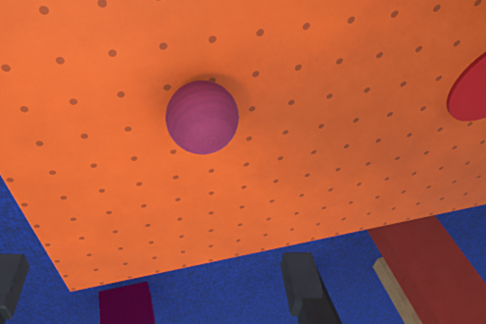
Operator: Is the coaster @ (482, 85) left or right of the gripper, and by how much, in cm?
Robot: right by 27.7 centimetres
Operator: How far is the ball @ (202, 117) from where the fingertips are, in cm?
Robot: 14.1 centimetres
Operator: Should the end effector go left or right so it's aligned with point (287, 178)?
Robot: right
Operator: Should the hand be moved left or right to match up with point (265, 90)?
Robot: right
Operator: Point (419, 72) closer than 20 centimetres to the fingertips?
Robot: nope
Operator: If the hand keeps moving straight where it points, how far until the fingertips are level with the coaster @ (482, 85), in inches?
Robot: 9.1 inches
